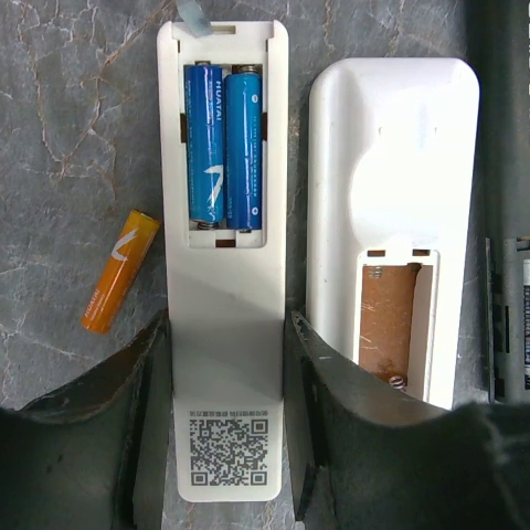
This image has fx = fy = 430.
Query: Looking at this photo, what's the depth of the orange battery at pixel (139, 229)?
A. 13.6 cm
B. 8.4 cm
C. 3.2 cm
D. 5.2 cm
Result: A. 13.6 cm
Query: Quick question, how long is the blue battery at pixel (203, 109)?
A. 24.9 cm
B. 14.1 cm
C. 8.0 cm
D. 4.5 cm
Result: D. 4.5 cm
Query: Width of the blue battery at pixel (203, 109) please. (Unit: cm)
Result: 1.0 cm.
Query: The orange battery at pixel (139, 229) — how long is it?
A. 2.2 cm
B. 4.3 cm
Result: B. 4.3 cm
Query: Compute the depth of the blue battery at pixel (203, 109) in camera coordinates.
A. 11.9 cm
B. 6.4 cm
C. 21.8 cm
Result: A. 11.9 cm
